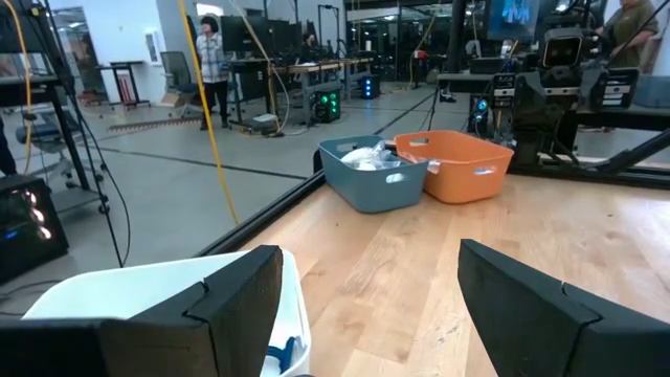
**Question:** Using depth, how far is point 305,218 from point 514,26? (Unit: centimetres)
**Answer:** Estimated: 126.4 centimetres.

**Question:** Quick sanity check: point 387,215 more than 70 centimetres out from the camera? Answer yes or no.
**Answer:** No

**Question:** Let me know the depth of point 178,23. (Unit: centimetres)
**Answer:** 502.7 centimetres, roughly.

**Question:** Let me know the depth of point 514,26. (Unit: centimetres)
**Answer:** I'd estimate 130.5 centimetres.

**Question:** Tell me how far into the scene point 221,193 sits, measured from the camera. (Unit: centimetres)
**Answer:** About 286.7 centimetres from the camera.

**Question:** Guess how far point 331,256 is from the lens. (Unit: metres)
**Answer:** The depth is 0.443 metres.

